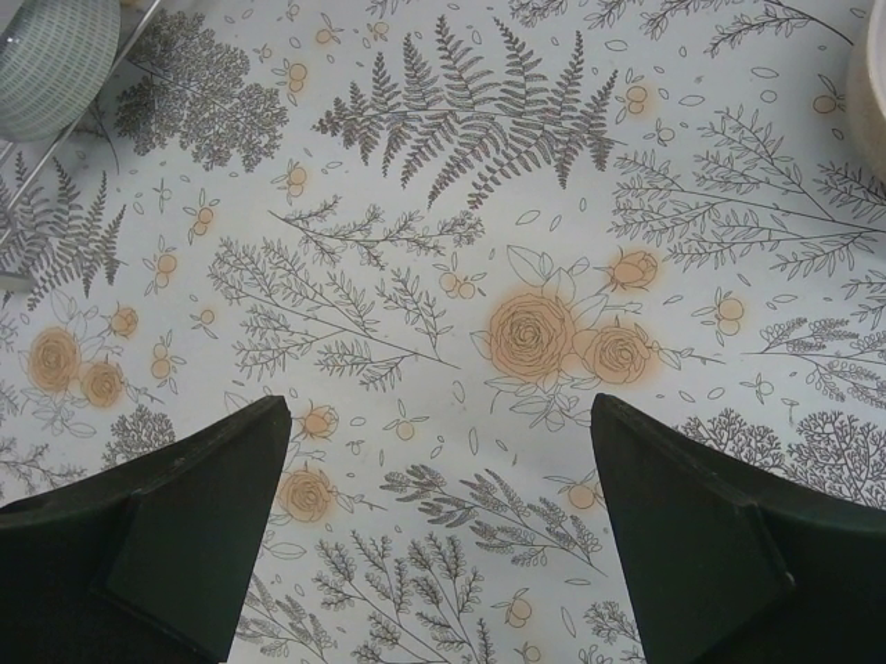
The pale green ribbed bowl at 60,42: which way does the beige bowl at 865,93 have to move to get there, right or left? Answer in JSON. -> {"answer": "left"}
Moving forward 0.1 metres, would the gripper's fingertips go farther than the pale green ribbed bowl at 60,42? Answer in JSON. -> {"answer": false}
